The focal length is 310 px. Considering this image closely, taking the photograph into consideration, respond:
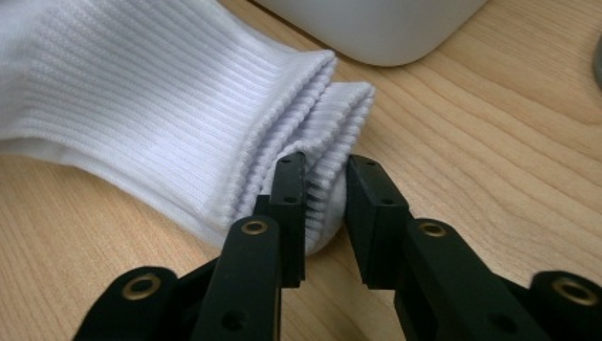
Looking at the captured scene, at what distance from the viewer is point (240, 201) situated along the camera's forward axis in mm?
95

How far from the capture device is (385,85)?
0.142 metres

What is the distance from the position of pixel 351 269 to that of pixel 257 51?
88 millimetres

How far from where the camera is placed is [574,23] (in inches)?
5.83

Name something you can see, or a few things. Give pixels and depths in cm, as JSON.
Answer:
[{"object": "ribbed cuff", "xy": [317, 134], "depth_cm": 9.8}]

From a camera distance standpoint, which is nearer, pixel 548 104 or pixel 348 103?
pixel 348 103

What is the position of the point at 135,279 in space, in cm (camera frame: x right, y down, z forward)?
(-3.1, 2.0, 5.8)

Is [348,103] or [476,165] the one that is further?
[476,165]

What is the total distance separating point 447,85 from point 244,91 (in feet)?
0.300

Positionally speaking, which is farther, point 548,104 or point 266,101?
point 548,104

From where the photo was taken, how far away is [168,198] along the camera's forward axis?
10.1 centimetres

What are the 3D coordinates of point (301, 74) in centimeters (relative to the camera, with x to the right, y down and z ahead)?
(0.0, -3.2, 10.3)

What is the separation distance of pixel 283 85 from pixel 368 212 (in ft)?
0.176

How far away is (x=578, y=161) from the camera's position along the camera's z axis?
0.119 metres

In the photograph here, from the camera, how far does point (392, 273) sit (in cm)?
7.6

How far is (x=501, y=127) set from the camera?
0.128 meters

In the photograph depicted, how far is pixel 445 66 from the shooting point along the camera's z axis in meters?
0.144

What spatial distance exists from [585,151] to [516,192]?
0.034 metres
